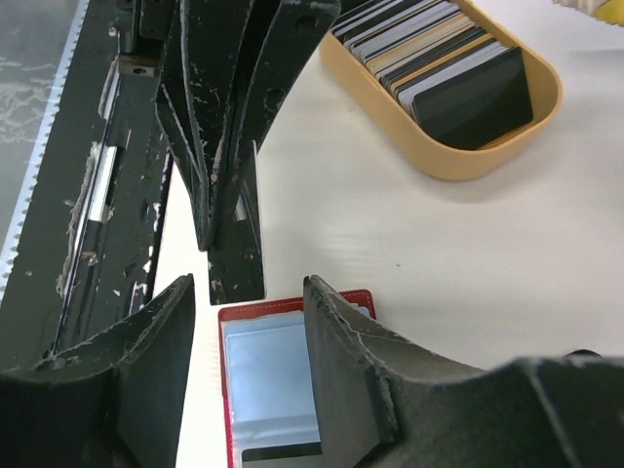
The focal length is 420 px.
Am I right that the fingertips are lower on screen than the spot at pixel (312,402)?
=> no
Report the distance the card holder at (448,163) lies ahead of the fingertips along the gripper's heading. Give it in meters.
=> 0.132 meters
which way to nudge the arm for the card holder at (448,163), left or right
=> right
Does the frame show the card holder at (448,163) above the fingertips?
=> yes
